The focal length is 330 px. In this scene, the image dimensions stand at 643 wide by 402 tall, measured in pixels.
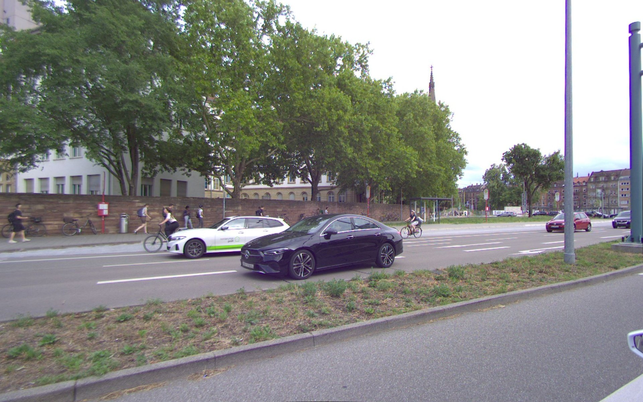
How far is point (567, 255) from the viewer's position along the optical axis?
8625mm

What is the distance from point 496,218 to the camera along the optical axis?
38.3 metres

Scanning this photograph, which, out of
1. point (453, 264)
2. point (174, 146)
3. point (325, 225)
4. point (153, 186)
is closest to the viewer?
point (453, 264)

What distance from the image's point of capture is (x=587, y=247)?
11.0 metres

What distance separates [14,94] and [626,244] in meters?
26.6

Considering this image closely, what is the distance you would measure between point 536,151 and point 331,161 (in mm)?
36337

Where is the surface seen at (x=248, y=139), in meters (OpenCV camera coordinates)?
(-4.19, -3.41, 18.41)

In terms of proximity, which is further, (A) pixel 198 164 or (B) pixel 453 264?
(A) pixel 198 164

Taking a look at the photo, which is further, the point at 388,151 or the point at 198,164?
the point at 388,151

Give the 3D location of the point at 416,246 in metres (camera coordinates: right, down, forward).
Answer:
(3.84, 1.72, 13.74)

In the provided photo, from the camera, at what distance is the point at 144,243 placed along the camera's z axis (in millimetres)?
15782

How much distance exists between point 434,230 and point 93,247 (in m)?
21.0

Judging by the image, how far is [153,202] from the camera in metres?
21.7

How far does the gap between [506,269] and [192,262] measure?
27.1ft

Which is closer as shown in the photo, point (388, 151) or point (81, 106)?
point (81, 106)

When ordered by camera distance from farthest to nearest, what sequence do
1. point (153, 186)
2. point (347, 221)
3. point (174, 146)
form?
point (153, 186) > point (174, 146) > point (347, 221)

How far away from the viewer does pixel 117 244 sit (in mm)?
15343

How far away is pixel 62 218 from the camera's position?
18.4 m

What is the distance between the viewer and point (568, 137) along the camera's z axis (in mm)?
8637

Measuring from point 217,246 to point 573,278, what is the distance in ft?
33.3

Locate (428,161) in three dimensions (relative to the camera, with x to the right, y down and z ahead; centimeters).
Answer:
(1326, -512, 4173)

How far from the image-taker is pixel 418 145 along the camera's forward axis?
36890 millimetres

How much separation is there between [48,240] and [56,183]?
19466 millimetres
